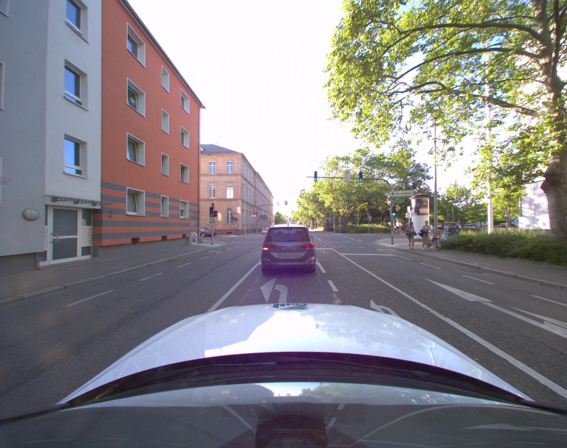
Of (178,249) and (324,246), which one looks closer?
(178,249)

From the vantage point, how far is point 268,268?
622 cm

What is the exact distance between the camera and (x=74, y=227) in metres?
8.54

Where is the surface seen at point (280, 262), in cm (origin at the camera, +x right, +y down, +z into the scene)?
(-21, 114, 613)

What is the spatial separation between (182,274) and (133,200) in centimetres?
770

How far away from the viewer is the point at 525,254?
825cm

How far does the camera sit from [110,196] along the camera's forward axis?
31.7ft

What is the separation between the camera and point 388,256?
10.7 meters

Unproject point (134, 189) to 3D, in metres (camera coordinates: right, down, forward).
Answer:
(-8.05, -1.71, 11.15)

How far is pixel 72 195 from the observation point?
8064 millimetres

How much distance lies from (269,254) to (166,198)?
11213 millimetres

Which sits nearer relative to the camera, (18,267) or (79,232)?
(18,267)

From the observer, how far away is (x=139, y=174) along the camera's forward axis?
11518mm

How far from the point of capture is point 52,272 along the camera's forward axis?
6.91 meters

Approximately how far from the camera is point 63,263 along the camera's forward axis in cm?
803

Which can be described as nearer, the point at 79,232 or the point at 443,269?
the point at 443,269

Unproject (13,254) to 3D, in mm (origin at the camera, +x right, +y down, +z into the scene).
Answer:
(-8148, 936, 6301)

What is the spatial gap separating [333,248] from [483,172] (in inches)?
385

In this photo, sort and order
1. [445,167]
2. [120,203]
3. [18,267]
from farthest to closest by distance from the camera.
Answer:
[445,167], [120,203], [18,267]

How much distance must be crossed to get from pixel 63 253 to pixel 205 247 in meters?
7.66

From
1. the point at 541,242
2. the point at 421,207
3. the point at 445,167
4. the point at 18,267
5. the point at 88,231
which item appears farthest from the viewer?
the point at 421,207

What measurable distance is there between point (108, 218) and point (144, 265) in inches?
124

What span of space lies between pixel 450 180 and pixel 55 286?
182ft
